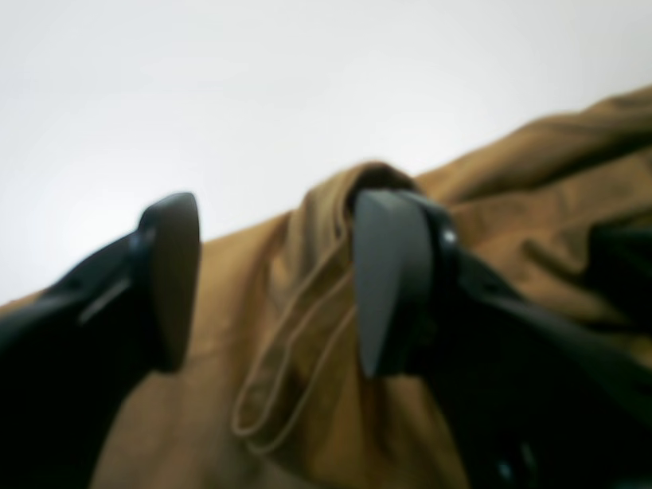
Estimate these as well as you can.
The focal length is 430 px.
From the camera, how far is the point at [48, 312] in cm?
6.9
Can you see whether the point at [349, 40] or the point at [601, 244] is farther from the camera?
point at [349, 40]
Less than 8.9 cm from the camera: is that where the point at [534, 252] is?
no
If I'm looking through this camera, how far away is the point at [129, 76] in cm?
23.3
Estimate the real-world distance between the point at [349, 40] and the point at [534, 252]. Measure in cm.
14.2
Which one is more in the foreground, the point at [184, 136] or the point at [390, 433]?
point at [390, 433]
